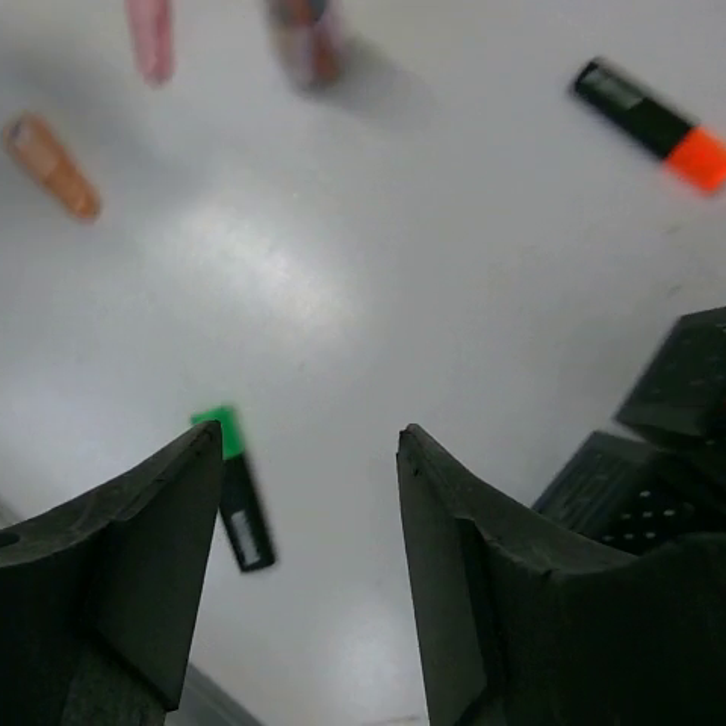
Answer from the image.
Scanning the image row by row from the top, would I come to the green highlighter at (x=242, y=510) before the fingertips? No.
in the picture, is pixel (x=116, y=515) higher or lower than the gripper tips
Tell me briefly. Pixel (x=116, y=515) is lower in the picture.
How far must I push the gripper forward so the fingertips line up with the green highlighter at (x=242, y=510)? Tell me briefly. 8.3 cm ahead.
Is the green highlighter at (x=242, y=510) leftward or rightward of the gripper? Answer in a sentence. For the green highlighter at (x=242, y=510), it's left.
